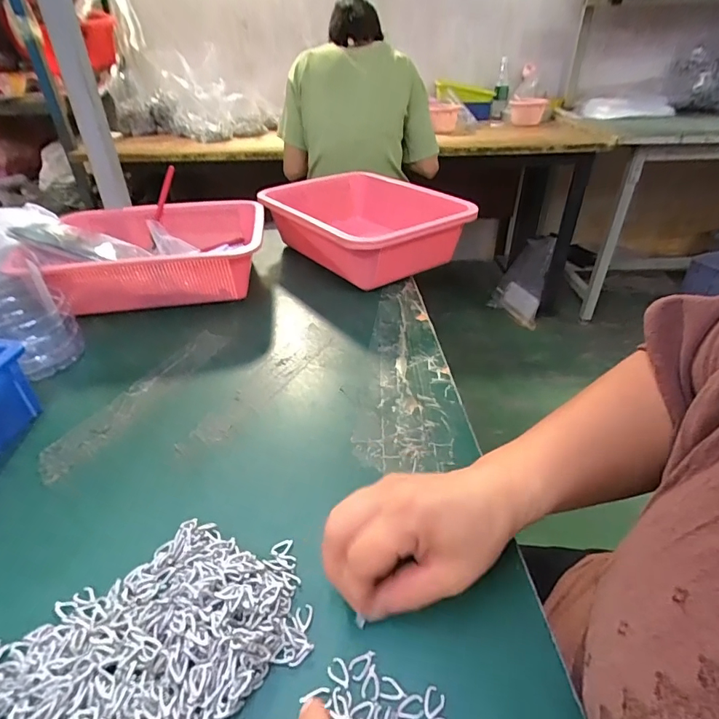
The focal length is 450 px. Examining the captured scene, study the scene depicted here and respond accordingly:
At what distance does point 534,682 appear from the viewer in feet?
0.773

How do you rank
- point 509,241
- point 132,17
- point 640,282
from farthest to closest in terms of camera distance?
point 509,241, point 640,282, point 132,17

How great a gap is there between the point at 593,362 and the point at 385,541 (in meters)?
1.860

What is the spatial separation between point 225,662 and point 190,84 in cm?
164.2

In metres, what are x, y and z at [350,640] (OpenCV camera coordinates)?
(-0.005, 0.159, 0.256)

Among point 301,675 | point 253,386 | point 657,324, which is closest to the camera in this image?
point 301,675

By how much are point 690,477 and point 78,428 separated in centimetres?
46.0

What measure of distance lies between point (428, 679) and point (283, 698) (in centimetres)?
7.7

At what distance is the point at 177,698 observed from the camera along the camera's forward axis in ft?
0.756

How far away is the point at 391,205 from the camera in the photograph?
75.5 cm

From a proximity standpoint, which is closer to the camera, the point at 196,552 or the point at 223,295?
the point at 196,552

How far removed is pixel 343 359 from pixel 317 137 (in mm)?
919

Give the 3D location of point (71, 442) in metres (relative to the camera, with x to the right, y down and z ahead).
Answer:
(-0.253, 0.073, 0.396)

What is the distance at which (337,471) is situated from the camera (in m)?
0.357

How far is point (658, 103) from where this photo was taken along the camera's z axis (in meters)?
2.155

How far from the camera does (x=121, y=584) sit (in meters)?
0.286

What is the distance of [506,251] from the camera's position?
8.624 feet

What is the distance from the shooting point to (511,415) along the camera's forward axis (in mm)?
1455

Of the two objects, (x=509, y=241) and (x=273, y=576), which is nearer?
(x=273, y=576)

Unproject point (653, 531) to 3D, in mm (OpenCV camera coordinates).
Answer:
(136, 80, 208)

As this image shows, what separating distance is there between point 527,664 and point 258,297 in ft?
1.670

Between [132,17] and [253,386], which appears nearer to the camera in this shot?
[253,386]

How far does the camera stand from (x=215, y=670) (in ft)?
0.776
